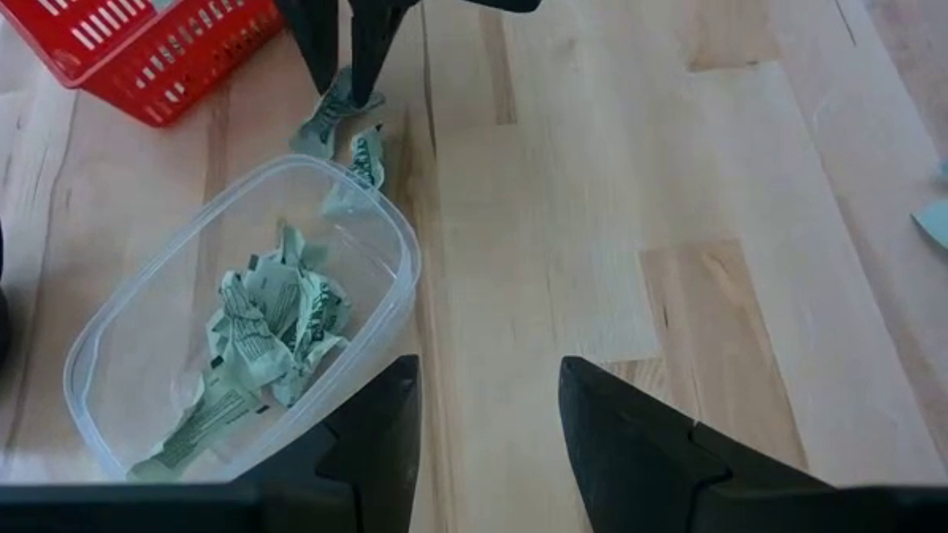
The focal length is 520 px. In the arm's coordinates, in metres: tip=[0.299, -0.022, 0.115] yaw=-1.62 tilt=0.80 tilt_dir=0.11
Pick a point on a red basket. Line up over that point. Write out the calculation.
Red basket: pixel (143, 56)
Where the gripper would land: (514, 450)
Offset right in the picture ~ -0.178 m
Offset up in the picture ~ 0.190 m
Picture right, in the arm's axes = (cos(yaw), sin(yaw)) = (cos(-1.62), sin(-1.62)) = (-0.049, -0.999)
Picture up, in the arm's axes = (-sin(yaw), cos(yaw)) = (0.999, -0.049)
Move = offset right * picture right + offset up * picture up = -0.178 * (-0.049, -0.999) + 0.190 * (0.999, -0.049) = (0.199, 0.169) m
New position = tip + move = (0.299, -0.022) + (0.199, 0.169) = (0.498, 0.147) m
Distance to move = sqrt(0.199**2 + 0.169**2) = 0.261 m
Already lined up (within 0.02 m)? 0.261 >= 0.02, so no
